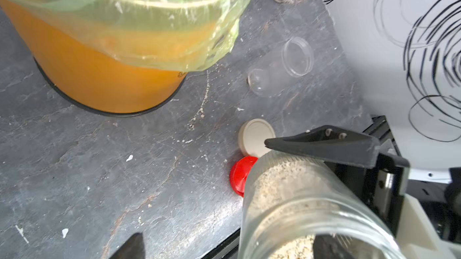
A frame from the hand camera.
**Should the end effector go left or right so it's aligned with the cream lid at (254, 136)?**
right

**Looking at this photo, what's the depth of the cream lid at (254, 136)?**
43.8 centimetres

